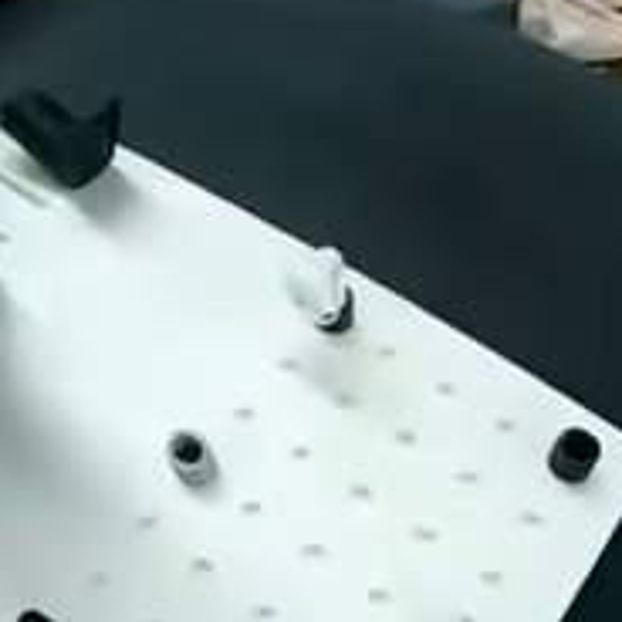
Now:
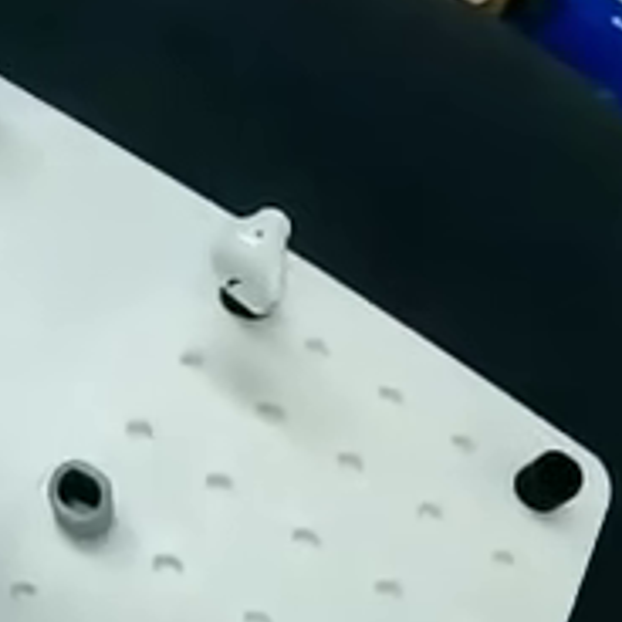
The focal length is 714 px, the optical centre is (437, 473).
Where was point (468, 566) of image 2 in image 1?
[497, 521]
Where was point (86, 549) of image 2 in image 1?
[193, 494]
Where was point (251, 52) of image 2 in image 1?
[357, 125]
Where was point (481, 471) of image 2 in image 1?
[518, 447]
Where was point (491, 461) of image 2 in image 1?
[528, 439]
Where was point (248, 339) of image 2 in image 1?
[332, 348]
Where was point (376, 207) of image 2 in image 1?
[456, 244]
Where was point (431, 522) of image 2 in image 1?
[468, 486]
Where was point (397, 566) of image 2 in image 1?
[435, 519]
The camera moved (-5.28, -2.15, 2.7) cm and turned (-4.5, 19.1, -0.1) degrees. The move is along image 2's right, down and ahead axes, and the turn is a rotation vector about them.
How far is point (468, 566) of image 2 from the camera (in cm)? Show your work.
Match in image 1: (497, 521)
Lens distortion: small
With the camera's turn undone = (497, 521) rotated by (4.5, -19.1, 0.1) degrees = (255, 465)
Disparity in x = 255 - 468 = -213 px
Pixels from centre = 255 - 437 = -182 px
Depth = (focal length × move right - pixels from centre × move ahead) / disparity = (714 × (-5.28) - (-182) × 2.7) / (-213) = (-3769.92 - (-491.4)) / (-213) = -3278.52 / (-213) = 15.4 cm
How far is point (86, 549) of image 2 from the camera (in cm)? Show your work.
Match in image 1: (193, 494)
Lens distortion: too large to triangulate
Estimated depth ≈ 12.1 cm
